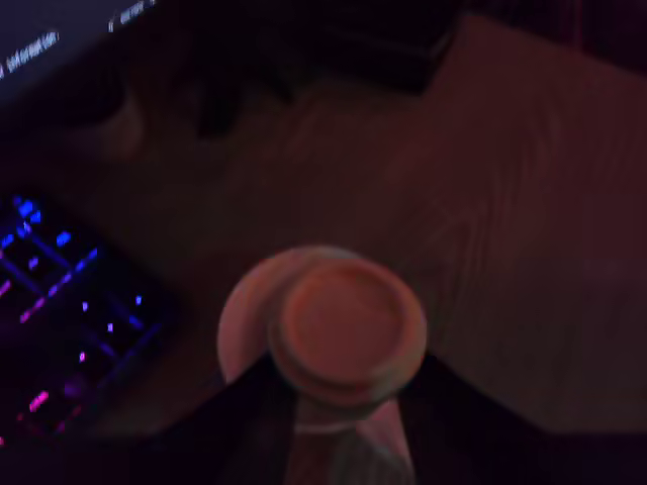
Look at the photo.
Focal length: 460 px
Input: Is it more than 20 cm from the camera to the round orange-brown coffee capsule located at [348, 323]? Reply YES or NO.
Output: NO.
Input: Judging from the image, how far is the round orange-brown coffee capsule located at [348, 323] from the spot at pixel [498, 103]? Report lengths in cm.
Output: Somewhere around 36 cm.
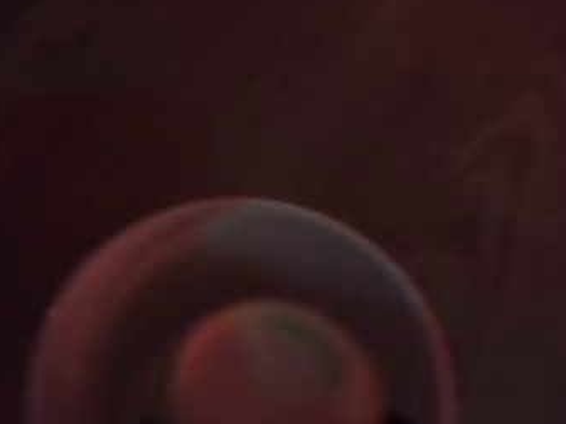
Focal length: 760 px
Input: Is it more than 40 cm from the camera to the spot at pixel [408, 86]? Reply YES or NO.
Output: NO.
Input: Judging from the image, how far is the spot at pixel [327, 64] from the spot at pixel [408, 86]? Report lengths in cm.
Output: Somewhere around 3 cm.
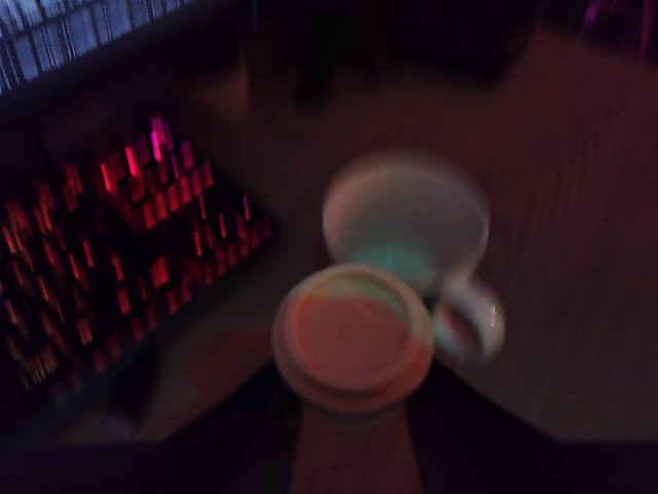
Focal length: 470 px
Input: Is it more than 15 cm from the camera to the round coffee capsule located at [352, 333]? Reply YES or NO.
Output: NO.
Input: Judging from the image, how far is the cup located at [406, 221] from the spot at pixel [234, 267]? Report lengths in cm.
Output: Somewhere around 11 cm.
